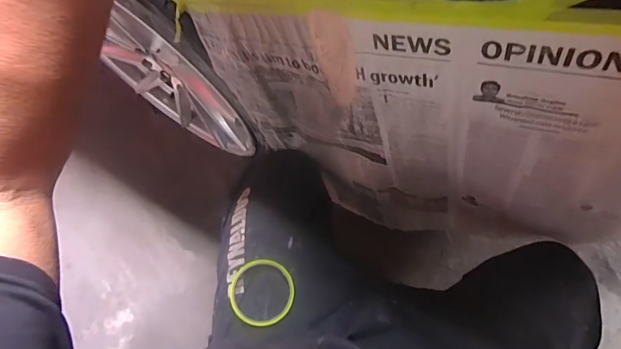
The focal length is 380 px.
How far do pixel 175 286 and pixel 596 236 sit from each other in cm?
81.1

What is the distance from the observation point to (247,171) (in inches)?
26.69

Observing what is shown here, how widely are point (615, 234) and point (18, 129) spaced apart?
0.608 meters

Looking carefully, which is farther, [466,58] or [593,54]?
[466,58]

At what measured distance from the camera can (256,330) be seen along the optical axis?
516 mm

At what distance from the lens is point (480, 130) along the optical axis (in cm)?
37.2

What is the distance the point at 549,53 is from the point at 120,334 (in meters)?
0.919

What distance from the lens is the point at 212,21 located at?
400 millimetres

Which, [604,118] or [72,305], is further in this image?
[72,305]

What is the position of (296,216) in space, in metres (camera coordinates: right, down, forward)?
(-0.022, 0.066, 0.603)

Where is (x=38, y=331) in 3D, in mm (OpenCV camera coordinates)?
(-150, 86, 210)

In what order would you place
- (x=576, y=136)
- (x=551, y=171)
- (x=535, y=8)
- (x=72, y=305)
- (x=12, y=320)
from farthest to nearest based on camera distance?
(x=72, y=305), (x=551, y=171), (x=576, y=136), (x=535, y=8), (x=12, y=320)

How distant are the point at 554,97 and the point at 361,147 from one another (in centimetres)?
23.7

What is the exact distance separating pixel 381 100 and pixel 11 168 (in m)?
0.305

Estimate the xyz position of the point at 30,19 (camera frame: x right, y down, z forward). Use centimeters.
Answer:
(-13.8, -7.7, 18.9)

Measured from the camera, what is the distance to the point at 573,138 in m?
0.324

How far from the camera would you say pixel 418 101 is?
14.37 inches

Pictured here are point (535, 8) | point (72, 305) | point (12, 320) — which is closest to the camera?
point (12, 320)

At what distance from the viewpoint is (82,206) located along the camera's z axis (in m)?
0.936

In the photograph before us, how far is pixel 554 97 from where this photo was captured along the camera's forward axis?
29.5 cm

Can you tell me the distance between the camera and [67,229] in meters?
0.895

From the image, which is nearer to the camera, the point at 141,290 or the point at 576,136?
the point at 576,136

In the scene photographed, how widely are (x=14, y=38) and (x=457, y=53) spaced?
286 mm
